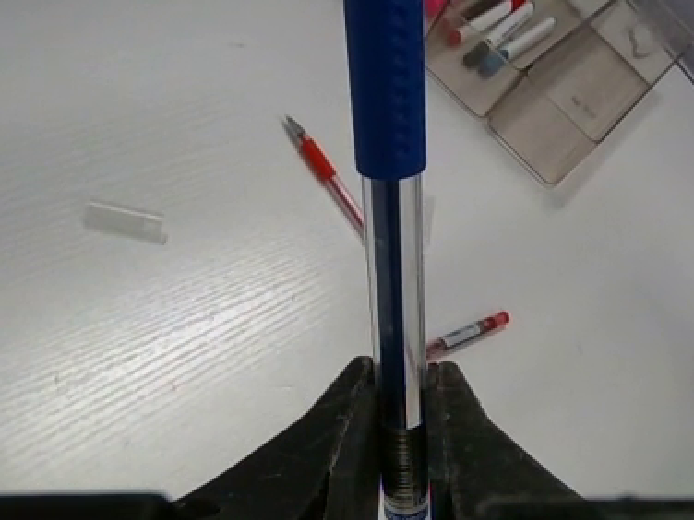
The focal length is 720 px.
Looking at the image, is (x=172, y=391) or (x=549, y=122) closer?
(x=172, y=391)

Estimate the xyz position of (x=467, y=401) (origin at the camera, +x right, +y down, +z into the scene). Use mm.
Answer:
(19, 23, 114)

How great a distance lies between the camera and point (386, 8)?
9.2cm

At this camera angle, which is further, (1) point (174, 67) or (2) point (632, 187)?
(2) point (632, 187)

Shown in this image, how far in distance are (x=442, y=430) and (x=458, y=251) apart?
1.337ft

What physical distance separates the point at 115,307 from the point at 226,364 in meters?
0.065

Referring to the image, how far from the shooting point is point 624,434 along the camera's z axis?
0.475 m

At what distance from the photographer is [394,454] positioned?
12.6 centimetres

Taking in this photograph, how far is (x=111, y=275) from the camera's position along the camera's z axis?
1.334ft

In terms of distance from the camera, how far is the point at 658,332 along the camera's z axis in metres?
0.533

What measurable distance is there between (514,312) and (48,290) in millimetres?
288

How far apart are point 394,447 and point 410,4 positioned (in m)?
0.073

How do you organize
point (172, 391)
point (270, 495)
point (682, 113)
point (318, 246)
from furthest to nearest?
point (682, 113) > point (318, 246) > point (172, 391) > point (270, 495)

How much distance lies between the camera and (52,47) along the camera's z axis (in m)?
0.467

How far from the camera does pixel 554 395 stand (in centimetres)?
47.0

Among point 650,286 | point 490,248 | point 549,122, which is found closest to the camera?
point 490,248

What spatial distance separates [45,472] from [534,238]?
1.164 feet

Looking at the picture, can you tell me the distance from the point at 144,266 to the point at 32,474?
12.3 centimetres

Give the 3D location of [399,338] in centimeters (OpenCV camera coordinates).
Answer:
(0.9, 1.3, 11.6)

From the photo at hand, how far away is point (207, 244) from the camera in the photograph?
1.431ft

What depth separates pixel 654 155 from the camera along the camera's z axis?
0.639 metres

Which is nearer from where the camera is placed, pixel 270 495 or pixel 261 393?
pixel 270 495

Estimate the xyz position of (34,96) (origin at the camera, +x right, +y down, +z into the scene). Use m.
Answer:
(-0.179, -0.094, 0.445)
